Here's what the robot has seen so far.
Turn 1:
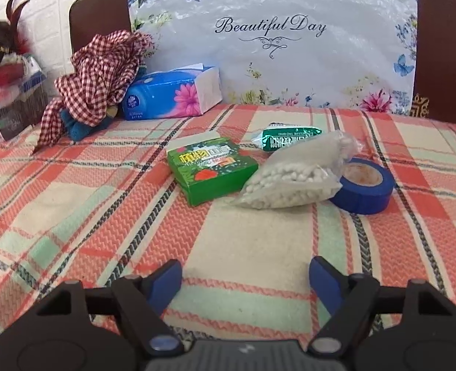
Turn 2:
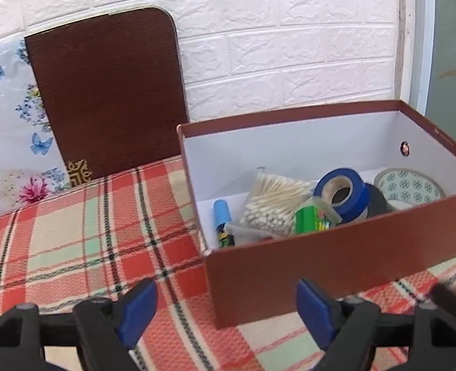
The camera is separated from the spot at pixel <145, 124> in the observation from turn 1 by 0.364 meters.
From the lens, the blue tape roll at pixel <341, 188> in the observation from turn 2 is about 0.342 meters away.
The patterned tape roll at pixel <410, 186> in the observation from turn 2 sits 0.369 meters from the camera.
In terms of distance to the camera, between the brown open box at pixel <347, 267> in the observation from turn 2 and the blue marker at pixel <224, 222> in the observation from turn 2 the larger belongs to the blue marker.
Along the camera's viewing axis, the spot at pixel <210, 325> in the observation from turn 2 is 0.275 meters out.
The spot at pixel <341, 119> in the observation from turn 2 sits 0.385 meters from the camera.
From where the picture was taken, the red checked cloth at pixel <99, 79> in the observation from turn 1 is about 0.329 meters away.
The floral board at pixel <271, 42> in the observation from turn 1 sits 0.379 meters from the camera.
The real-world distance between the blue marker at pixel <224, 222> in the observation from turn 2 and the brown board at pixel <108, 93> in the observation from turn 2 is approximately 0.255 meters.
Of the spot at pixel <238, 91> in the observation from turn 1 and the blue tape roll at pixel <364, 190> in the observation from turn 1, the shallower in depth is the blue tape roll at pixel <364, 190> in the observation from turn 1.
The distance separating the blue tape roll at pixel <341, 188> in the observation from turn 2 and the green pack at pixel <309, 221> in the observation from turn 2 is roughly 0.088 meters.
